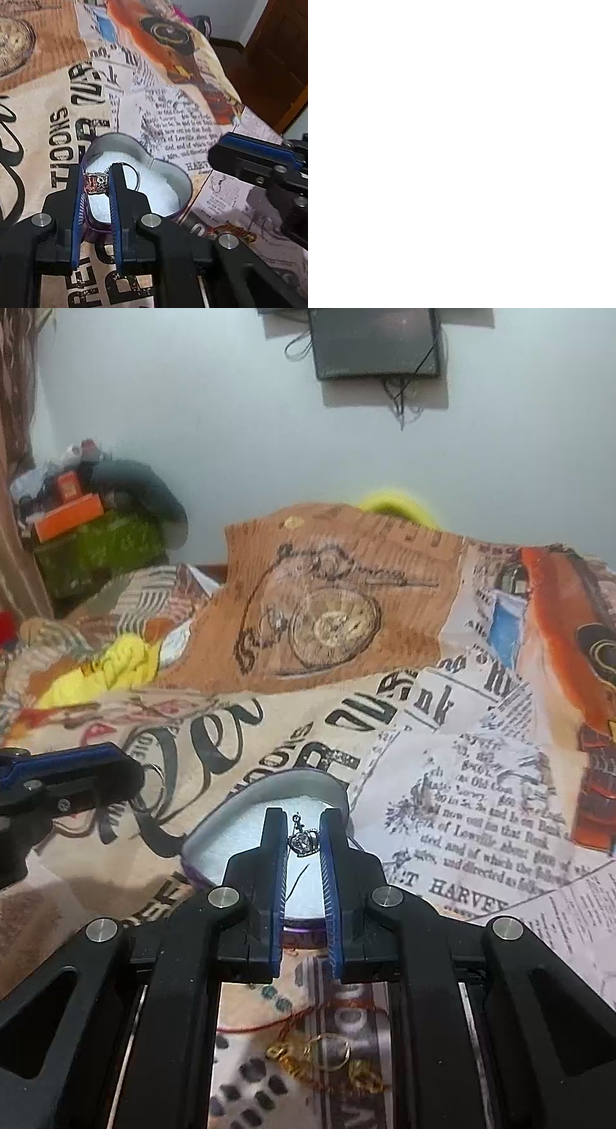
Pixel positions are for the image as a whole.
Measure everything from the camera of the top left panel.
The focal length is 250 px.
| the point at <130, 210> / the heart-shaped purple box near <160, 169> distance | 15 centimeters. |
| farther of the point at <269, 29> and the heart-shaped purple box near <160, 169> | The point at <269, 29>. |
| line length the point at <248, 197> to the point at <212, 15> | 185 centimeters. |
| the point at <212, 15> vs the point at <130, 130> closest | The point at <130, 130>. |
| camera-to-point at <130, 210> distance | 9 centimeters. |
